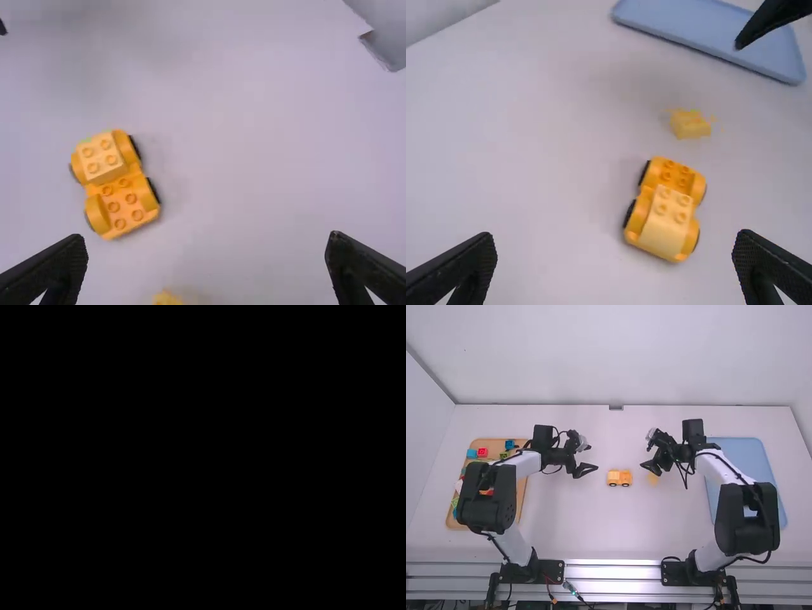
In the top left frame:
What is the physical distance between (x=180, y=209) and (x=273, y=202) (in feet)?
0.29

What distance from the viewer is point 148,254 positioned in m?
0.22

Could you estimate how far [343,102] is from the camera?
28.1cm

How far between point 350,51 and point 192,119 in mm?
222

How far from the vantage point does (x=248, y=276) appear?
212mm

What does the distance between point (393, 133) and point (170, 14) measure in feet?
1.01

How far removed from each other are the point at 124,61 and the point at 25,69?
119mm

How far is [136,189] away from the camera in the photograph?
209 millimetres

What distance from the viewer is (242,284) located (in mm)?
210

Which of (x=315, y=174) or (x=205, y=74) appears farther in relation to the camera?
(x=205, y=74)

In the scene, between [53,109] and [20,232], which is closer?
[20,232]

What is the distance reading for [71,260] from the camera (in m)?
0.09

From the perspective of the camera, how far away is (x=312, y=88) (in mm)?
288

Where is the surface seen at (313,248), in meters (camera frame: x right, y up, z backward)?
(0.098, -0.083, -0.221)

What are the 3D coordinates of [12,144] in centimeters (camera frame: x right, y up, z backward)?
(-20.1, 1.1, -25.9)

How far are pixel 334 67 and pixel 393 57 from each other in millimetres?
81

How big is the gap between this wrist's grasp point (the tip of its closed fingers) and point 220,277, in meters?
0.14

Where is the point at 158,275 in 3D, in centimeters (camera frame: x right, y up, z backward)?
(-3.9, -10.2, -21.3)

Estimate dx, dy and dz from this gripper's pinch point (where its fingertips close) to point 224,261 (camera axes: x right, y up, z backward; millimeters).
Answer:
(18, -58, -122)

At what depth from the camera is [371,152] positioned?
10.13 inches

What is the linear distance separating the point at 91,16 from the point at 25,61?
10.3 cm

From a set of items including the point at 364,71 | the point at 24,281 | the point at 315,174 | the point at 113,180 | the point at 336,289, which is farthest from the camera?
the point at 364,71

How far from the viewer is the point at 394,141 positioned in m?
0.26

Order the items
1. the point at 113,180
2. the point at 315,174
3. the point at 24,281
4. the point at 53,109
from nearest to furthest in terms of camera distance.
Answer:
the point at 24,281 → the point at 113,180 → the point at 315,174 → the point at 53,109

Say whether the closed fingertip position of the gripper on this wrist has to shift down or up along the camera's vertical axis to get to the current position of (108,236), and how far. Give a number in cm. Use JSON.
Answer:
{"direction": "down", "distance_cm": 3.2}

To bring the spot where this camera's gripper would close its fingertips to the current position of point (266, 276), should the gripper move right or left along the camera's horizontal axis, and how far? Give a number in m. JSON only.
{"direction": "right", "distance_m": 0.053}

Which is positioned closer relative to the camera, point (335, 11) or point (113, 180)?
point (113, 180)
